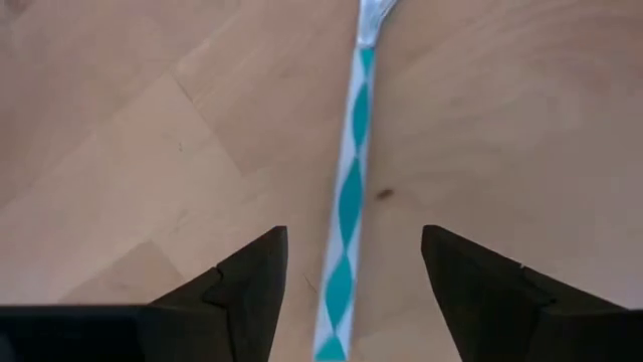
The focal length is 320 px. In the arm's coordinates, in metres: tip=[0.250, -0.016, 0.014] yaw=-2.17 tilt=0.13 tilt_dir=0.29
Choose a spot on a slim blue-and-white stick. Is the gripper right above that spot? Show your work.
Slim blue-and-white stick: pixel (346, 201)
Where the gripper would land: (354, 208)
Offset right in the picture ≈ -0.003 m
Offset up in the picture ≈ 0.003 m
Picture right, in the arm's axes = (cos(yaw), sin(yaw)) = (cos(-2.17), sin(-2.17)) = (-0.564, -0.826)
Picture up, in the arm's axes = (-sin(yaw), cos(yaw)) = (0.826, -0.564)
Move = offset right × picture right + offset up × picture up = -0.003 × (-0.564, -0.826) + 0.003 × (0.826, -0.564) = (0.004, 0.001) m
Goal = tip + move = (0.250, -0.016) + (0.004, 0.001) = (0.254, -0.015) m
Distance to move = √(0.004² + 0.001²) = 0.004 m
Lined up (within 0.02 m)? 0.004 < 0.02, so yes
